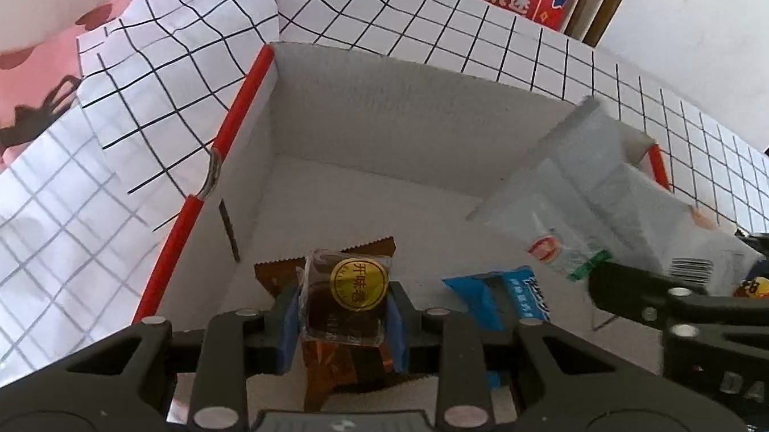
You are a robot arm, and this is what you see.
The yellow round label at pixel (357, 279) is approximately 19 millimetres in width.
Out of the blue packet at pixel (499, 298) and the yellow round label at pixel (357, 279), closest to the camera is the yellow round label.
